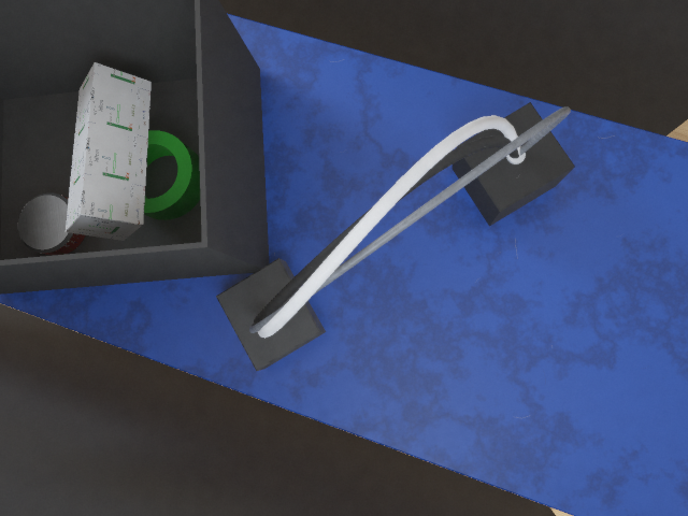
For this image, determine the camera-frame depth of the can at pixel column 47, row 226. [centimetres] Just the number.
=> 74.8
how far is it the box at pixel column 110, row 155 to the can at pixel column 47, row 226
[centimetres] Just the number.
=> 18.5
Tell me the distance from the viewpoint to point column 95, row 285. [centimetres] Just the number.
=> 75.8
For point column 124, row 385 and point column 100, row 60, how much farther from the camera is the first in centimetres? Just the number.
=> 46.3
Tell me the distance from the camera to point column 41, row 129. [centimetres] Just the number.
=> 80.9
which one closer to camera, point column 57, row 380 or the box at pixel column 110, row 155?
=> box at pixel column 110, row 155
